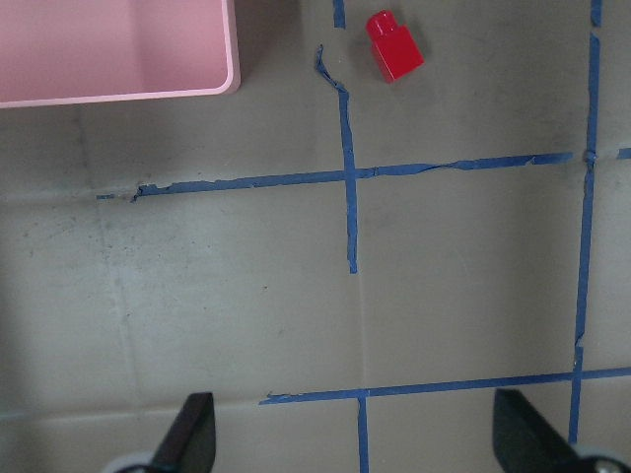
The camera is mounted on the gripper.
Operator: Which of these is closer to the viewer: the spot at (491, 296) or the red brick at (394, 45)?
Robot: The red brick at (394, 45)
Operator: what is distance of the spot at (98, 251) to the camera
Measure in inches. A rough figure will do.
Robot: 18 inches
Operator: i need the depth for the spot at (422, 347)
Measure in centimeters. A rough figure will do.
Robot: 49 centimeters
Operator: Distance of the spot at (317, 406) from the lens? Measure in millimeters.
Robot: 505 millimeters
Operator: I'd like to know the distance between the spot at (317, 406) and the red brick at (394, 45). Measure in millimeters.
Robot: 375 millimeters
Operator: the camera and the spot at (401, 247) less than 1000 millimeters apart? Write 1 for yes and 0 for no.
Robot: 1
